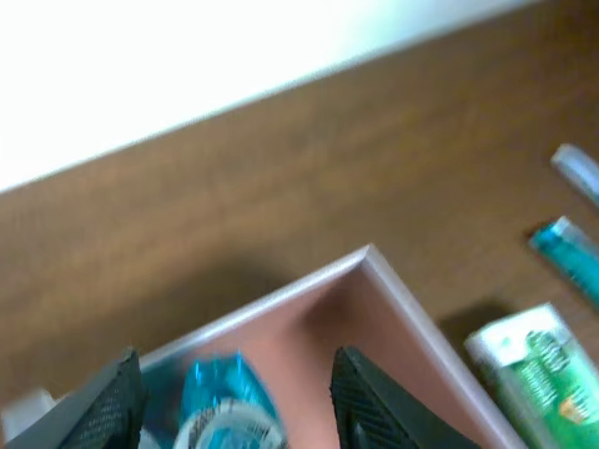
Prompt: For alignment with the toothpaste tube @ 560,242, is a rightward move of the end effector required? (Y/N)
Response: Y

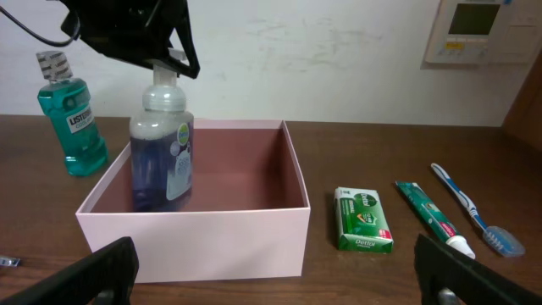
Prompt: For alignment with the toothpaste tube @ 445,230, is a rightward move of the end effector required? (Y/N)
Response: Y

